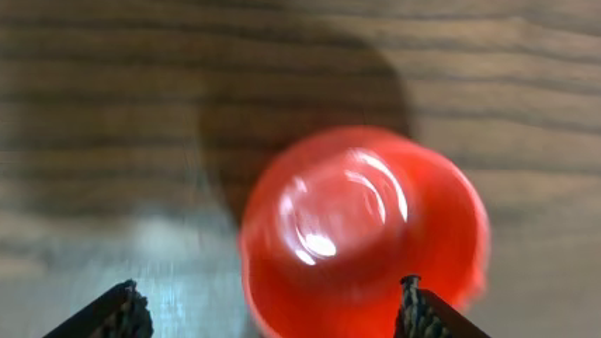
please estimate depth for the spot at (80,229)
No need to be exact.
130 millimetres
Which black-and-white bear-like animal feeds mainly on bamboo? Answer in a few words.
The giant panda
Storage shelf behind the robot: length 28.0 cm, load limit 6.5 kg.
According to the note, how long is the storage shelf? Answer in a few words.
28.0 cm
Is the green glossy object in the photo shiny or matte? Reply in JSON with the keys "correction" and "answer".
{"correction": "The glossy object is red, not green.", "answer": "shiny"}
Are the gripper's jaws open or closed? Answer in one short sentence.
The gripper's jaws are open.
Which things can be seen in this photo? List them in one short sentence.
A shiny red cup-like object, a wood-grained surface and two dark gripper tips are in view.
